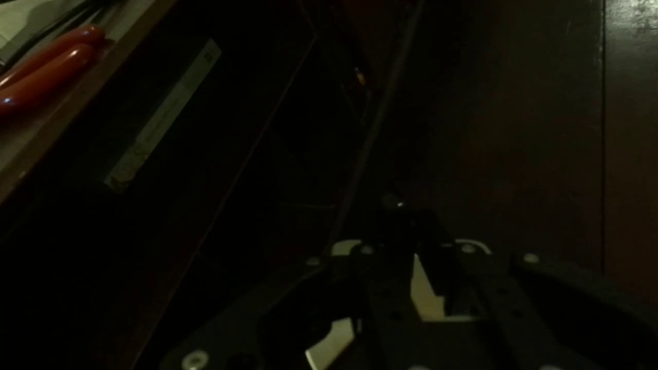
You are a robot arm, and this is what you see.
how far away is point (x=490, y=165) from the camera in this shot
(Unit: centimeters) Looks like 36.1 cm.
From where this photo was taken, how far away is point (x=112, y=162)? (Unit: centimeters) That's 33.7 cm.
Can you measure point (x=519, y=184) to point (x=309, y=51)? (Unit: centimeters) Best guess: 23.8 cm.
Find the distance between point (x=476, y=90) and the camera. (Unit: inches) It's roughly 16.5 in from the lens.
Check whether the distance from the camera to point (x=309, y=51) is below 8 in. No.
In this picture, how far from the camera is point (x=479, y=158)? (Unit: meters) Roughly 0.370 m.
